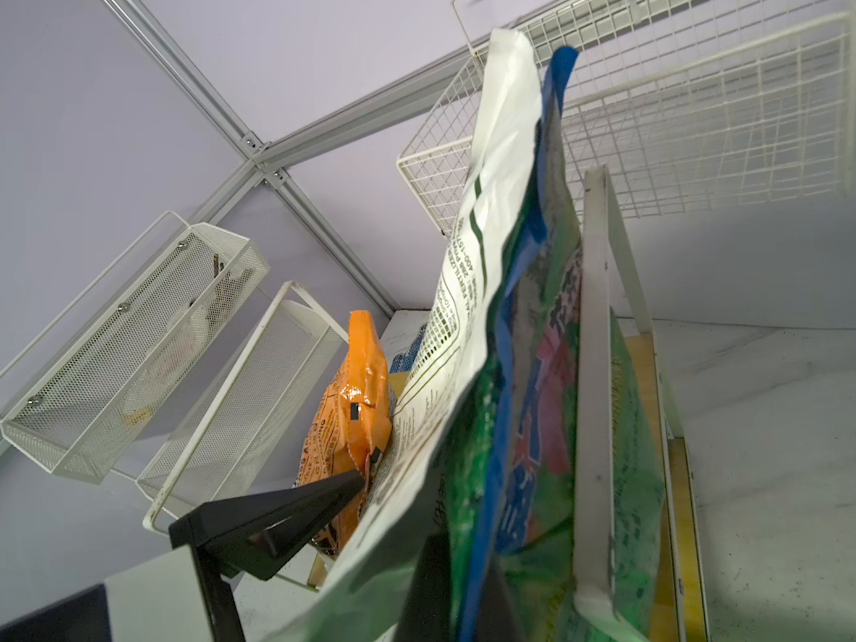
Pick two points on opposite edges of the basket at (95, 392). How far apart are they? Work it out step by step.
Physical span ≈ 18.9 cm
Edges: (78, 296), (177, 384)
Apparent span = √((177 − 78)² + (384 − 296)²) = 132 px
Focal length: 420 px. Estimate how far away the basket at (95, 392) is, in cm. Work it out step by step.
Distance from the camera = focal length × physical span / apparent span = 420 × 18.9 / 132 = 60.1 cm
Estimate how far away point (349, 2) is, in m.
0.43
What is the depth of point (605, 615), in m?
0.12
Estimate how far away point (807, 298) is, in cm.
44.0
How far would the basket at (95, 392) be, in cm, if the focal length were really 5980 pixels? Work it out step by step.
Distance from the camera = focal length × physical span / apparent span = 5980 × 18.9 / 132 = 856.2 cm
